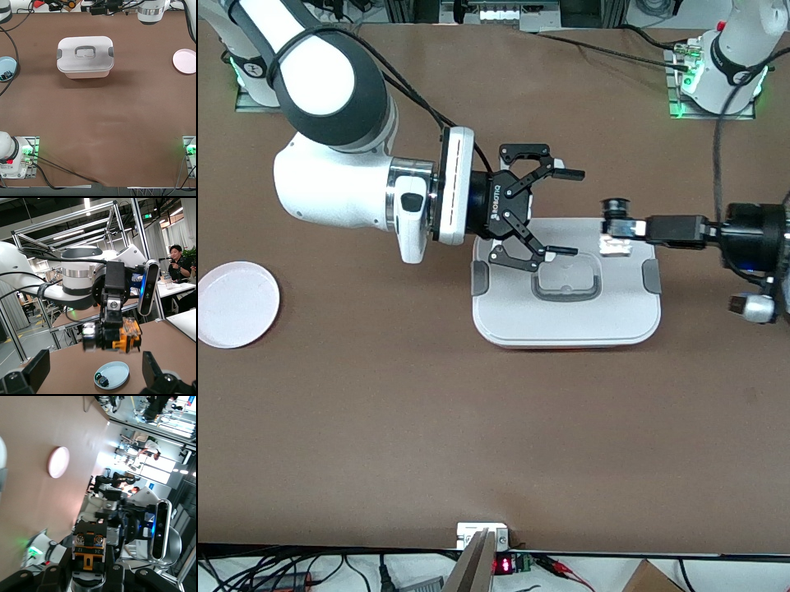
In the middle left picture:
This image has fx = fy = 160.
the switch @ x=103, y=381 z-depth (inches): 29.1
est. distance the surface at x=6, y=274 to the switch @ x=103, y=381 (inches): 24.3
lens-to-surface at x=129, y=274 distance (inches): 12.7
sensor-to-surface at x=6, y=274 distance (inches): 17.0
